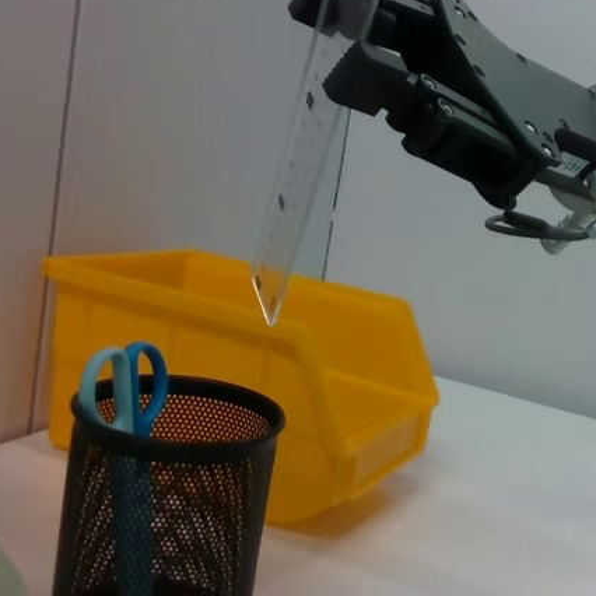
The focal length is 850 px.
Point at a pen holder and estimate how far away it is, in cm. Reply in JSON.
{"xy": [167, 514], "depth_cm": 31.3}
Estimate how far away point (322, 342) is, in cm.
59.3
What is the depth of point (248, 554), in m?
0.341
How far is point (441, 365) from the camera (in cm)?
89.7
